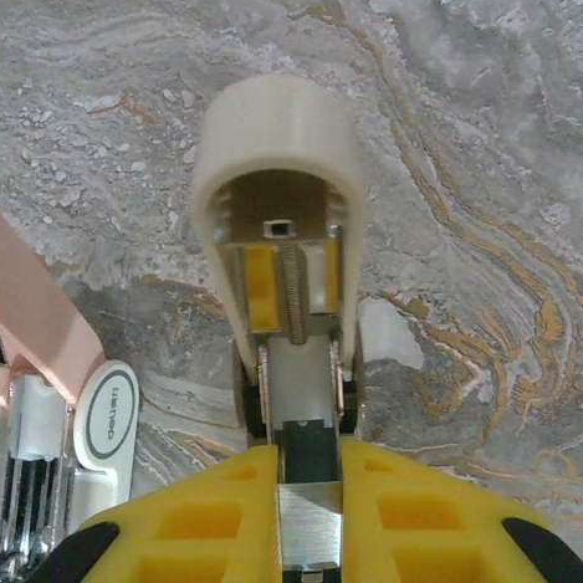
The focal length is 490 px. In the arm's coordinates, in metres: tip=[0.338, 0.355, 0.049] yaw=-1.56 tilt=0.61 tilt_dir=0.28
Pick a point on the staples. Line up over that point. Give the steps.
Staples: pixel (310, 527)
Going straight down, the gripper lands at: (310, 469)
Offset right in the picture ≈ 0.000 m
Offset up in the picture ≈ -0.010 m
Picture right, in the arm's axes = (cos(yaw), sin(yaw)) = (cos(-1.56), sin(-1.56)) = (0.011, -1.000)
Picture up, in the arm's axes = (-sin(yaw), cos(yaw)) = (1.000, 0.011)
Move = offset right · picture right + offset up · picture up = 0.000 · (0.011, -1.000) + (-0.010) · (1.000, 0.011) = (-0.010, 0.000) m
Goal = tip + move = (0.338, 0.355) + (-0.010, 0.000) = (0.328, 0.355) m
Length of the move = √((-0.010)² + 0.000²) = 0.010 m
Already lined up (within 0.02 m)? 0.010 < 0.02, so yes
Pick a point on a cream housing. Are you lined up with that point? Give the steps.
Cream housing: pixel (276, 148)
Going straight down, the gripper lands at: (310, 469)
Offset right in the picture ≈ 0.005 m, ignoring height (the point only appears left of the landing spot because of the viewpoint)
Offset up in the picture ≈ 0.045 m
Picture right, in the arm's axes = (cos(yaw), sin(yaw)) = (cos(-1.56), sin(-1.56)) = (0.011, -1.000)
Picture up, in the arm's axes = (-sin(yaw), cos(yaw)) = (1.000, 0.011)
Move = offset right · picture right + offset up · picture up = 0.005 · (0.011, -1.000) + 0.045 · (1.000, 0.011) = (0.045, -0.005) m
Goal = tip + move = (0.338, 0.355) + (0.045, -0.005) = (0.383, 0.350) m
Length of the move = √(0.045² + (-0.005)²) = 0.045 m
Lined up (within 0.02 m)? 0.045 ≥ 0.02, so no
